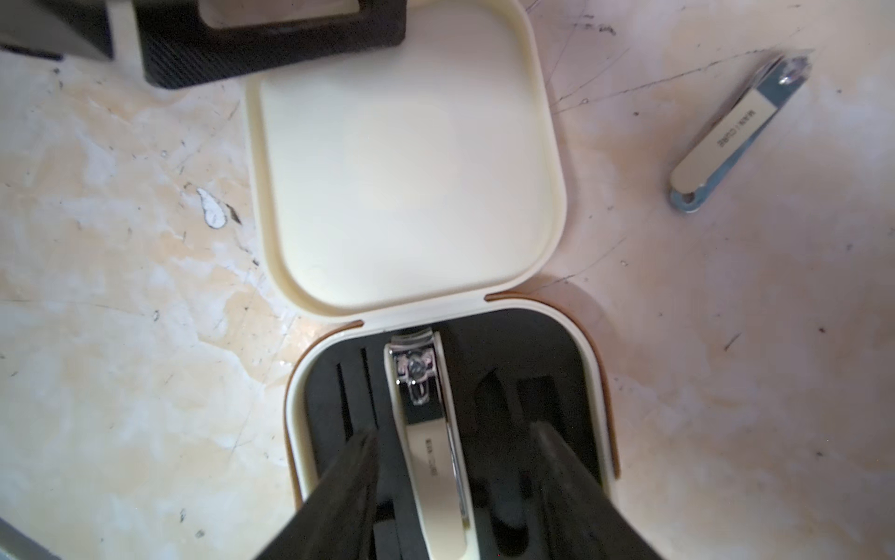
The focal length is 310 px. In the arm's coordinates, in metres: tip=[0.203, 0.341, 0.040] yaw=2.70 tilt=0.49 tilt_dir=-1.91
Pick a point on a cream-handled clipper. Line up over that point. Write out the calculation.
Cream-handled clipper: pixel (425, 397)
Going straight down, the gripper lands at: (451, 429)
Offset right in the picture ≈ -0.008 m
Offset up in the picture ≈ 0.010 m
Picture right, in the arm's axes = (cos(yaw), sin(yaw)) = (cos(2.70), sin(2.70)) = (-0.904, 0.427)
Picture up, in the arm's axes = (-sin(yaw), cos(yaw)) = (-0.427, -0.904)
Move = offset right × picture right + offset up × picture up = -0.008 × (-0.904, 0.427) + 0.010 × (-0.427, -0.904) = (0.003, -0.012) m
Target = tip + move = (0.203, 0.341) + (0.003, -0.012) = (0.206, 0.329) m
Length of the move = √(0.003² + (-0.012)²) = 0.012 m
Lined up to begin with (within 0.02 m)? 0.012 < 0.02, so yes
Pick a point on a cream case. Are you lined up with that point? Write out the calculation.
Cream case: pixel (411, 169)
Going straight down, the gripper lands at: (451, 429)
Offset right in the picture ≈ -0.015 m
Offset up in the picture ≈ 0.089 m
Picture right, in the arm's axes = (cos(yaw), sin(yaw)) = (cos(2.70), sin(2.70)) = (-0.904, 0.427)
Picture up, in the arm's axes = (-sin(yaw), cos(yaw)) = (-0.427, -0.904)
Move = offset right × picture right + offset up × picture up = -0.015 × (-0.904, 0.427) + 0.089 × (-0.427, -0.904) = (-0.024, -0.087) m
Target = tip + move = (0.203, 0.341) + (-0.024, -0.087) = (0.179, 0.254) m
Length of the move = √((-0.024)² + (-0.087)²) = 0.090 m
Lined up (within 0.02 m)? 0.090 ≥ 0.02, so no
